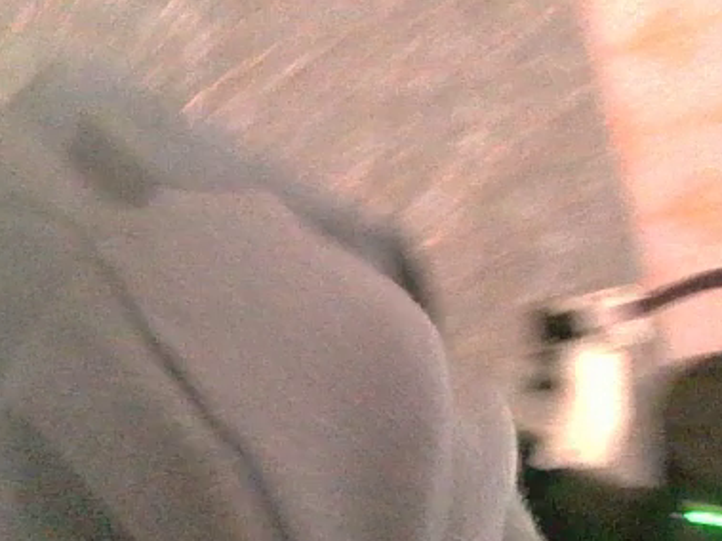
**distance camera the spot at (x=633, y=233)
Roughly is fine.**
0.60 metres from the camera.

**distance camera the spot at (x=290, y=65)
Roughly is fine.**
0.38 metres from the camera.

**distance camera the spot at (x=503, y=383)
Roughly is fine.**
0.47 metres from the camera.

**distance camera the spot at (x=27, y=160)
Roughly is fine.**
0.28 metres from the camera.

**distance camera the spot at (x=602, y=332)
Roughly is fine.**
0.34 metres from the camera.

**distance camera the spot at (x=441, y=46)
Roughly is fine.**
0.46 metres from the camera.

